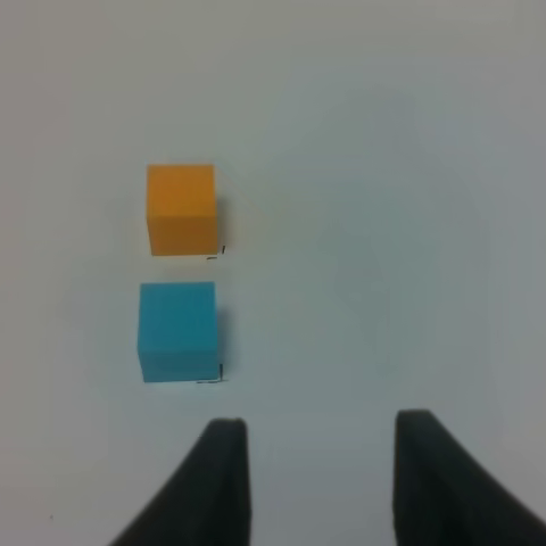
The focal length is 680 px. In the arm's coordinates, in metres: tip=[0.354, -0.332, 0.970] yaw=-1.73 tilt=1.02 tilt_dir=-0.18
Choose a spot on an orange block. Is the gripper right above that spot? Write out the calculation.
Orange block: at (182, 207)
Where the gripper would land: below the image
Offset right in the image: about -0.060 m
Offset up in the image: about 0.222 m
Image right, in the arm's axes = (cos(yaw), sin(yaw)) = (cos(-1.73), sin(-1.73)) = (-0.159, -0.987)
Image up, in the arm's axes = (-sin(yaw), cos(yaw)) = (0.987, -0.159)
Move = offset right * image right + offset up * image up = -0.060 * (-0.159, -0.987) + 0.222 * (0.987, -0.159) = (0.229, 0.024) m
New position = tip + move = (0.354, -0.332) + (0.229, 0.024) = (0.583, -0.308) m
Distance to move = sqrt(0.229^2 + 0.024^2) = 0.230 m
Lined up (within 0.02 m)? 0.230 >= 0.02, so no
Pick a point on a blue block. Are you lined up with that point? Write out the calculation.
Blue block: at (178, 330)
Where the gripper would land: below the image
Offset right in the image: about -0.057 m
Offset up in the image: about 0.141 m
Image right, in the arm's axes = (cos(yaw), sin(yaw)) = (cos(-1.73), sin(-1.73)) = (-0.159, -0.987)
Image up, in the arm's axes = (-sin(yaw), cos(yaw)) = (0.987, -0.159)
Move = offset right * image right + offset up * image up = -0.057 * (-0.159, -0.987) + 0.141 * (0.987, -0.159) = (0.148, 0.034) m
New position = tip + move = (0.354, -0.332) + (0.148, 0.034) = (0.502, -0.298) m
Distance to move = sqrt(0.148^2 + 0.034^2) = 0.152 m
Lined up (within 0.02 m)? 0.152 >= 0.02, so no
